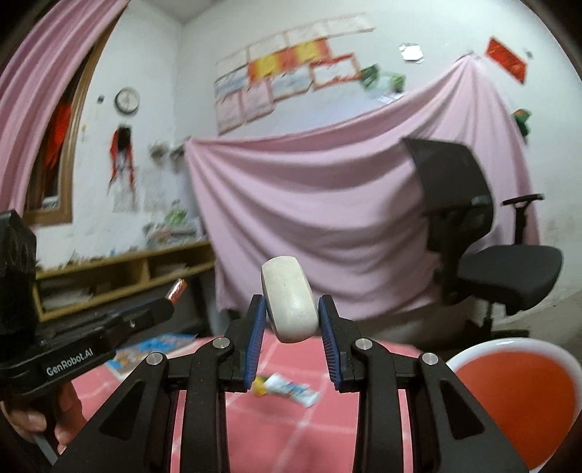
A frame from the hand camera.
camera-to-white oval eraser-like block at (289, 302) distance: 11.0 centimetres
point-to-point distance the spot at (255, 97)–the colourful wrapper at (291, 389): 141.3 centimetres
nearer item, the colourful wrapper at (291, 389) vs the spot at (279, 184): the colourful wrapper at (291, 389)
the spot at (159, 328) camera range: 111.4 centimetres
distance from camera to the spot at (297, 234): 105.5 centimetres
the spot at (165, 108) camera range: 129.7 centimetres
